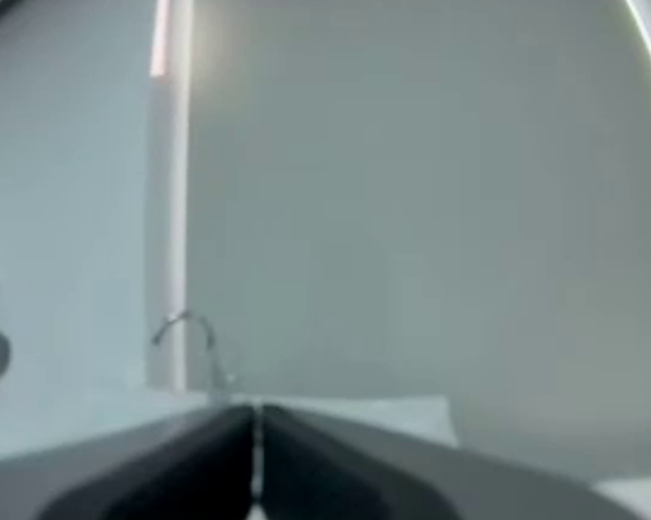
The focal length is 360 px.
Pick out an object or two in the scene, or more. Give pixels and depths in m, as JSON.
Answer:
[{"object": "faucet", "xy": [216, 378], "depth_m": 0.797}]

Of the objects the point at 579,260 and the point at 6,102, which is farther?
the point at 6,102

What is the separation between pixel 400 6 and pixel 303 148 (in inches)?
20.85

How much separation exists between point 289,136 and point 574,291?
2.768 feet

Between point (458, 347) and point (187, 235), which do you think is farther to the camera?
point (187, 235)

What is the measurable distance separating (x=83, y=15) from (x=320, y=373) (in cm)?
163.2

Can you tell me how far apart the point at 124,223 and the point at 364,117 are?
0.751m

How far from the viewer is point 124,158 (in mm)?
972

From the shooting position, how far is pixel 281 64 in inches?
40.61

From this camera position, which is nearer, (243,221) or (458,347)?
(458,347)

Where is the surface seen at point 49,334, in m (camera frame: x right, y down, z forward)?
(-0.912, 0.273, 1.001)

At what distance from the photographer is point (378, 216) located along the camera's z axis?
3.097ft

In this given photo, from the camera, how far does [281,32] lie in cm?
103.8

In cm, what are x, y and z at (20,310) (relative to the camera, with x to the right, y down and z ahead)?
(-110.1, 21.0, 104.7)

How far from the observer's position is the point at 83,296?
3.189 feet

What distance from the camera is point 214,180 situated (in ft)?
3.483

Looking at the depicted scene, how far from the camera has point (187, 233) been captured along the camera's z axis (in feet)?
3.516

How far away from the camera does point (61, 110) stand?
107.0cm
